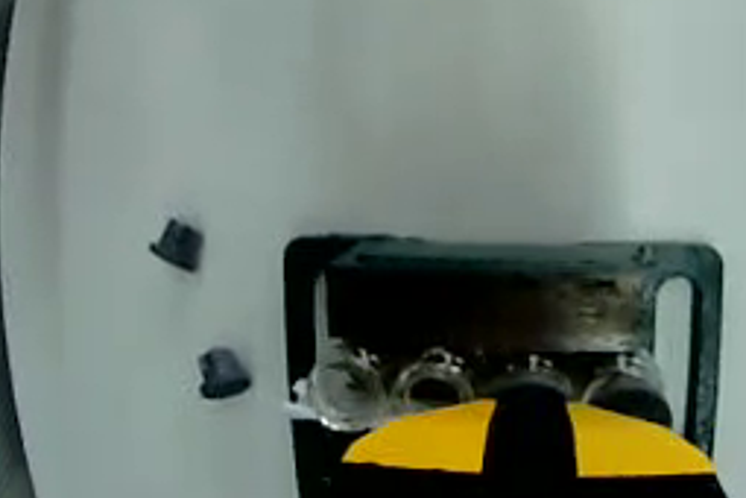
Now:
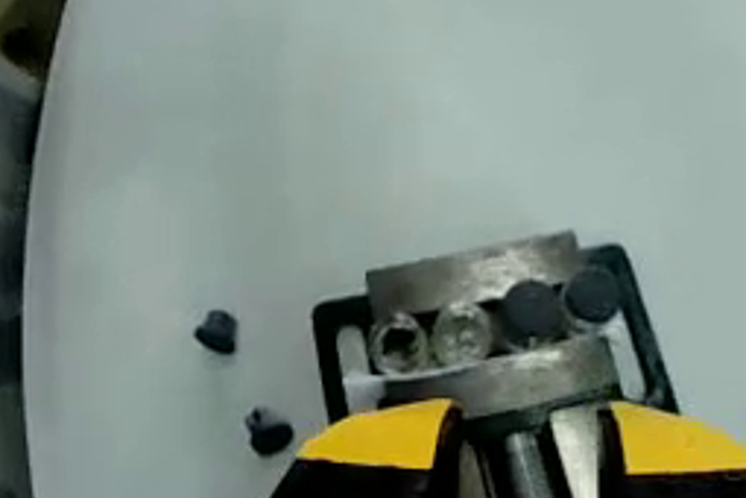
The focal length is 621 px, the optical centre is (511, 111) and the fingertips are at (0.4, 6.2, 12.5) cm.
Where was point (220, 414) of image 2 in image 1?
[177, 343]
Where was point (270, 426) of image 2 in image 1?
[231, 376]
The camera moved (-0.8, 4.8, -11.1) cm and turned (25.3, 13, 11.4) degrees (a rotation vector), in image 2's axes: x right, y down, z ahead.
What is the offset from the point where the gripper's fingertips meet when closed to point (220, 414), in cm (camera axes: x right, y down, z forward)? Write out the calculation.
Same point in image 1: (177, 343)
Lens distortion: large, but it has little effect on this depth
Without the rotation = (177, 343) rotated by (-25.3, -13, -11.4) degrees = (-117, 1003)
Parallax in y = 1003 − 414 = 589 px
Pixels from centre = 1003 − 111 = 892 px
Depth = (focal length × move down − pixels from centre × move ahead) ÷ parallax = (621 × 4.8 − 892 × (-11.1)) ÷ 589 = (2980.8 − (-9901.2)) ÷ 589 = 12882 ÷ 589 = 21.9 cm
Right of the camera ≈ -12.3 cm
Down from the camera ≈ 12.8 cm
Offset = (right, down, depth) − fingertips = (-12.3, 12.8, 21.9) − (0.4, 6.2, 12.5) = (-12.7, 6.6, 9.4) cm
Between the fingers? no
